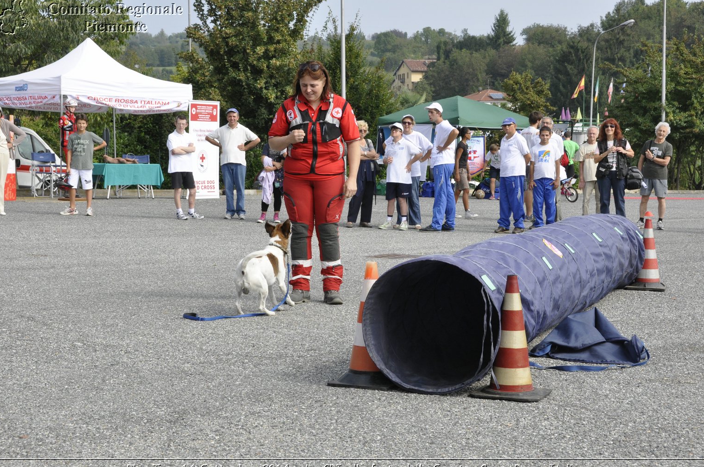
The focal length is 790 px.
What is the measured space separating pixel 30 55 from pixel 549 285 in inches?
1346

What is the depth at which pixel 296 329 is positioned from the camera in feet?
20.0

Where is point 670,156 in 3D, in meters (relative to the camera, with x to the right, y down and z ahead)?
(5.57, -1.35, 13.82)

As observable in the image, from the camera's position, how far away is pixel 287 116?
6772 mm

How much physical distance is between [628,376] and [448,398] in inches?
47.3

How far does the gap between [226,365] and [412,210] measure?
385 inches

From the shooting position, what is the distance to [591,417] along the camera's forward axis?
13.0 feet

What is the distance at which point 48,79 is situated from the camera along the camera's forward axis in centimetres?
1915

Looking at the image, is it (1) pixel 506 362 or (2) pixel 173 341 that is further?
(2) pixel 173 341

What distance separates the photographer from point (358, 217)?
1717 cm

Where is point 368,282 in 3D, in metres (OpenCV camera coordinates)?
(0.10, 0.30, 4.86)

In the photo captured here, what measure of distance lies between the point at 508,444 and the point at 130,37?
124 feet

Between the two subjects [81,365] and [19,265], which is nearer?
[81,365]

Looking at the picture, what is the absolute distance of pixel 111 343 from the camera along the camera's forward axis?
5629 millimetres

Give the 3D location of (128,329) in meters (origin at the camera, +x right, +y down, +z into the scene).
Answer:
(-1.72, 0.73, 6.09)

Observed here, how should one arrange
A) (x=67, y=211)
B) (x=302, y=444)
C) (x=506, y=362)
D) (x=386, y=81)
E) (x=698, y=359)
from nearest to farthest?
(x=302, y=444) → (x=506, y=362) → (x=698, y=359) → (x=67, y=211) → (x=386, y=81)

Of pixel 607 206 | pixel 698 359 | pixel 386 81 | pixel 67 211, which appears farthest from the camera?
pixel 386 81

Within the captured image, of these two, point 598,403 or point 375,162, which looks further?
point 375,162

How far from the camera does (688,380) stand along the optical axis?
4657 millimetres

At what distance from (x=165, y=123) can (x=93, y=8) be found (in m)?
10.6

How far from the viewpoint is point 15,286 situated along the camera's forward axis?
26.2 ft

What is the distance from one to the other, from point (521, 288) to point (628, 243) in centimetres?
349

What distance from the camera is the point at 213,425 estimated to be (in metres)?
3.87
